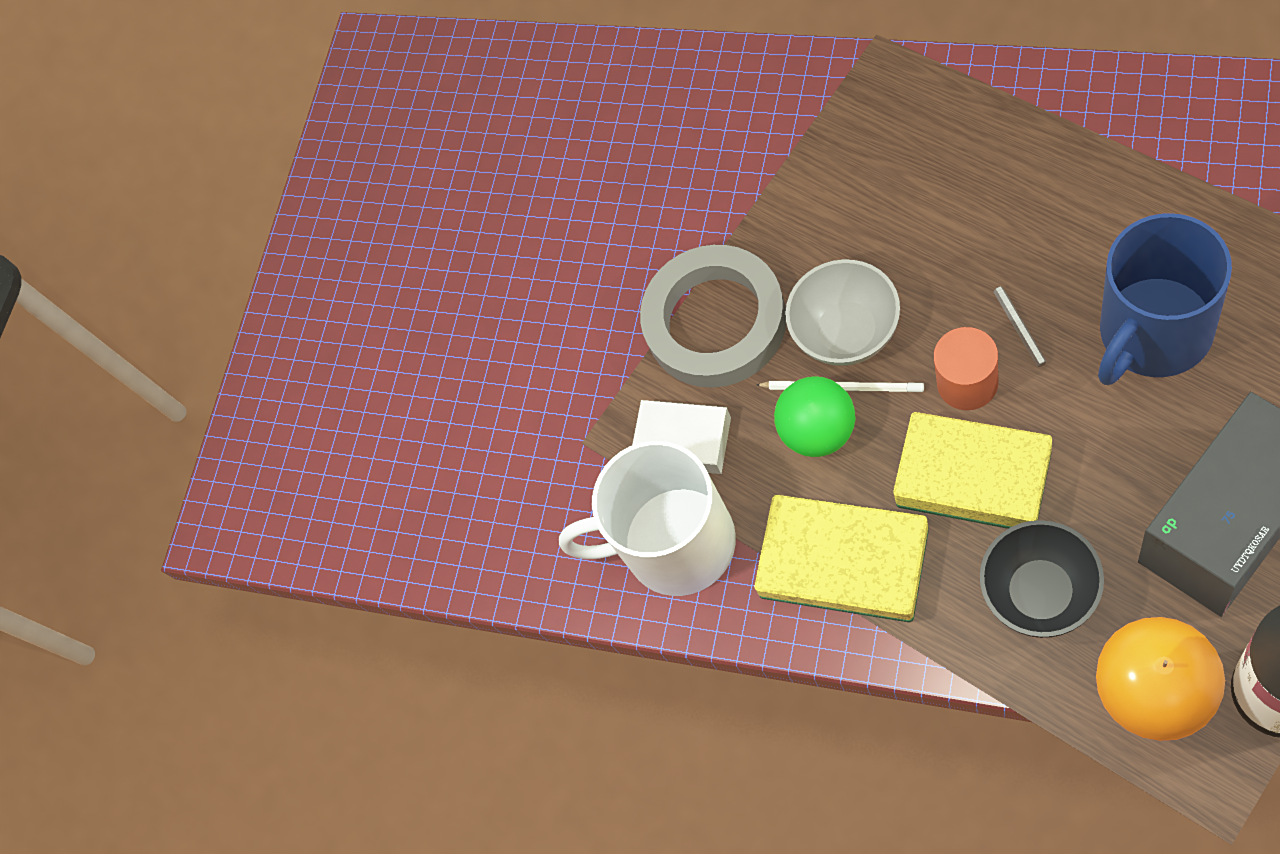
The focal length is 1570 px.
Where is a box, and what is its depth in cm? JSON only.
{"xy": [686, 429], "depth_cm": 120.1}
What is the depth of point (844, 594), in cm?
112.4
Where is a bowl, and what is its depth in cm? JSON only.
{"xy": [843, 312], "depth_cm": 122.8}
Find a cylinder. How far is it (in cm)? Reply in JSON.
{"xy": [966, 368], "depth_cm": 114.0}
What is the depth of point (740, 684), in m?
2.023
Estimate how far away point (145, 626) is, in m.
2.244
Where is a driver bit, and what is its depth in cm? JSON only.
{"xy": [1020, 327], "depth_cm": 118.8}
